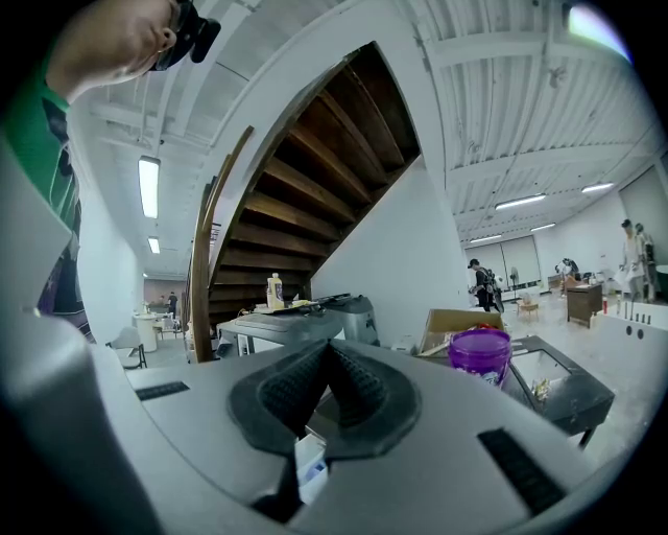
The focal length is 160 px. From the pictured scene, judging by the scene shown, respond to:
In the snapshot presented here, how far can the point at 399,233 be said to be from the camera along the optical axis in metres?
1.578

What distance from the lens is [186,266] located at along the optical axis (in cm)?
376.3

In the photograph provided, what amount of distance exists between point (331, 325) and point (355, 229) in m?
1.345

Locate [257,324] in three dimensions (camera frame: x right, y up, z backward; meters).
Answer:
(-0.355, -0.289, -0.686)

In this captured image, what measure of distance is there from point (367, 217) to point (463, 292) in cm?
143.7

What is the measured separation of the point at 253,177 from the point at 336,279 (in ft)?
4.787

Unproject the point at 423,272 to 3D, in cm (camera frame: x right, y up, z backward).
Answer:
(90.1, -8.1, -142.5)

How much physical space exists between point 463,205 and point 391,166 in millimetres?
2627

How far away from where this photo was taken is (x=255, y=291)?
1857 millimetres

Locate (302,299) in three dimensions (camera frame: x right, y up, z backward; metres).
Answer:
(-0.438, -0.526, -2.289)

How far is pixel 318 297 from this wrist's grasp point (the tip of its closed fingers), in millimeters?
2071

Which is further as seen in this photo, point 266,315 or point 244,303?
point 244,303

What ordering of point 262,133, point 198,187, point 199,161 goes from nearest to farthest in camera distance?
point 262,133
point 199,161
point 198,187

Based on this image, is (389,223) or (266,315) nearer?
(266,315)

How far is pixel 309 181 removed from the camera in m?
1.193

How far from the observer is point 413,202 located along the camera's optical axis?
1506 mm

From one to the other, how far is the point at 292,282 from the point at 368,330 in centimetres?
120.2

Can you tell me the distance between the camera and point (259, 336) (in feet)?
1.992

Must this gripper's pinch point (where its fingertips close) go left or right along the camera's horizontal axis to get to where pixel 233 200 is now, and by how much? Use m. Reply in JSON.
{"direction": "left", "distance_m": 0.706}

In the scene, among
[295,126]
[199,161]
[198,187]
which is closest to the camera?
[295,126]

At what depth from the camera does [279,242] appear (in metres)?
1.454

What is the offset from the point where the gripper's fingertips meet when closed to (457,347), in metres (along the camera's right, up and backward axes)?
(0.328, -0.160, -0.205)

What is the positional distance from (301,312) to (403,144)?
1.857 meters

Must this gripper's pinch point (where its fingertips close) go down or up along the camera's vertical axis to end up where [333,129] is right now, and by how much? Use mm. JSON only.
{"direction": "up", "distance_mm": 991}

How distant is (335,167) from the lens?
44.31 inches

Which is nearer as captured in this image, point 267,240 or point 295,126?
point 295,126

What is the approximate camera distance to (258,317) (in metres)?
0.774
